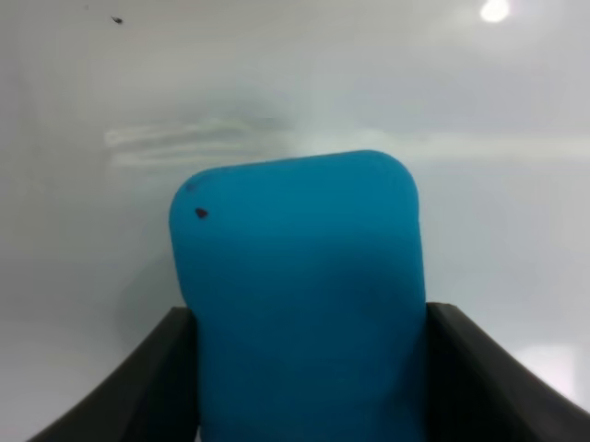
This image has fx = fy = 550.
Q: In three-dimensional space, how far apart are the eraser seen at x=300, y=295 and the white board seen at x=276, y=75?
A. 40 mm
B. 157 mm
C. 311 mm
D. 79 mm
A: D
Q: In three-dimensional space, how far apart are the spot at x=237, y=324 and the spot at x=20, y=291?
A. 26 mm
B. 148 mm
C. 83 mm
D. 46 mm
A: C
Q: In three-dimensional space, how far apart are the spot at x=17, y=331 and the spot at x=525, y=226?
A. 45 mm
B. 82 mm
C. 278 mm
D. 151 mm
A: D
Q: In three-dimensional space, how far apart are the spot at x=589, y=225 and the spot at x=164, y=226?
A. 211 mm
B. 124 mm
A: B
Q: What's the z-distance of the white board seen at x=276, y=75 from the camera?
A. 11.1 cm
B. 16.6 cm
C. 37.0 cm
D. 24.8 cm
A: B
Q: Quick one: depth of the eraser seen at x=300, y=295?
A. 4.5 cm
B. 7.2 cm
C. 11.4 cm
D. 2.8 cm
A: C
